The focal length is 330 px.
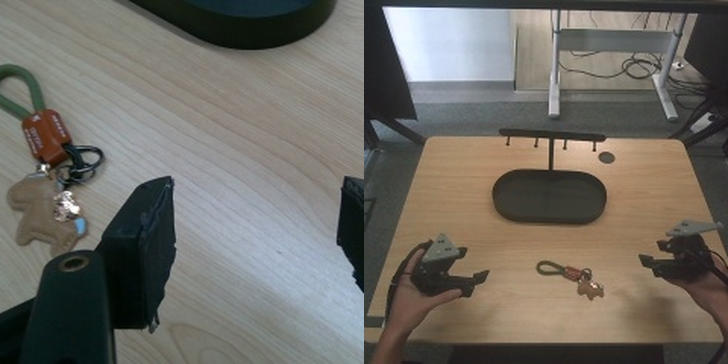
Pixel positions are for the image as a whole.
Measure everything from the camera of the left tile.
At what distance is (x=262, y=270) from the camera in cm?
17.9

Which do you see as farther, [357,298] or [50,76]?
[50,76]

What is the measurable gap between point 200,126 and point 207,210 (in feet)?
0.199

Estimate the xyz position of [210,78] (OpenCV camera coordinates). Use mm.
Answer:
(21, -77, 242)

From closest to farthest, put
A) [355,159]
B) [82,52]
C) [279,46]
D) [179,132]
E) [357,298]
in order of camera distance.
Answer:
[357,298]
[355,159]
[179,132]
[279,46]
[82,52]

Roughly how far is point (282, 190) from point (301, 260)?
0.044m

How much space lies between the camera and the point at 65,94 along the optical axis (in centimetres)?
25.4

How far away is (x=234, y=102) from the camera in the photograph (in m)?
0.230

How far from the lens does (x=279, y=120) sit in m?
0.218

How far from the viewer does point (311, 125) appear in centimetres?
21.3

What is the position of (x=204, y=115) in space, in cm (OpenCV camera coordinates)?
(1.6, -4.6, 22.8)

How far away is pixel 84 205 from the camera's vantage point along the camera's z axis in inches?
8.39

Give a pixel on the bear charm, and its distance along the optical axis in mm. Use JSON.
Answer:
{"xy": [44, 208], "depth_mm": 209}

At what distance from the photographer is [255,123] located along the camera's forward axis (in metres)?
0.220

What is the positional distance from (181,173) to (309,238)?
8.8 centimetres

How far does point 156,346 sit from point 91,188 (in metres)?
0.102

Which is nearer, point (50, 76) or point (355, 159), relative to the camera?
point (355, 159)

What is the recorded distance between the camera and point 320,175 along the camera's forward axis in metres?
0.197
